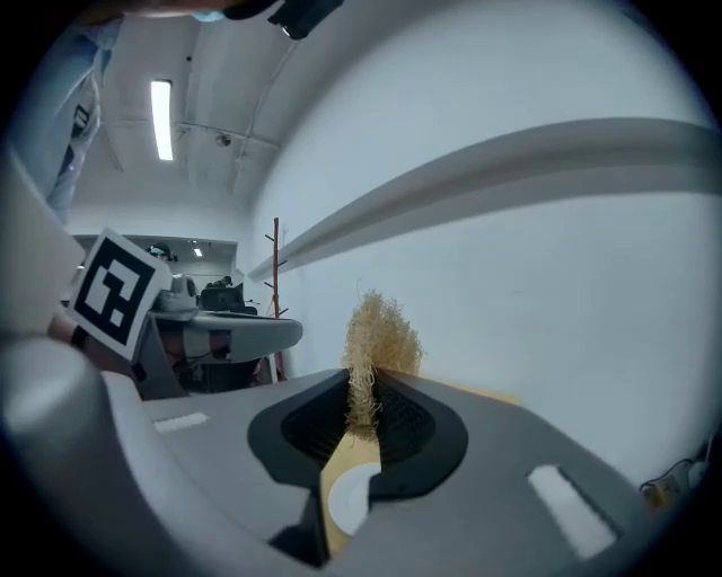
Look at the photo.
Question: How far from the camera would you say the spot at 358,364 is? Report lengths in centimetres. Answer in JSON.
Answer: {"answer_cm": 10.2}

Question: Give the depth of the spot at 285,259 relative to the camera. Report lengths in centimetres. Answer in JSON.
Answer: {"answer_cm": 165.0}

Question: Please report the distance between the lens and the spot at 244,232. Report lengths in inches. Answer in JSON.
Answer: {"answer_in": 118.4}

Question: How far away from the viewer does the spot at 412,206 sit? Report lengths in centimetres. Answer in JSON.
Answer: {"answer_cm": 65.1}

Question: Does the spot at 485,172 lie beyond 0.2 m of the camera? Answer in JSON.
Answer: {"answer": true}

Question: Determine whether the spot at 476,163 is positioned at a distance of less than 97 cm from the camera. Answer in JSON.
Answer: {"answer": true}

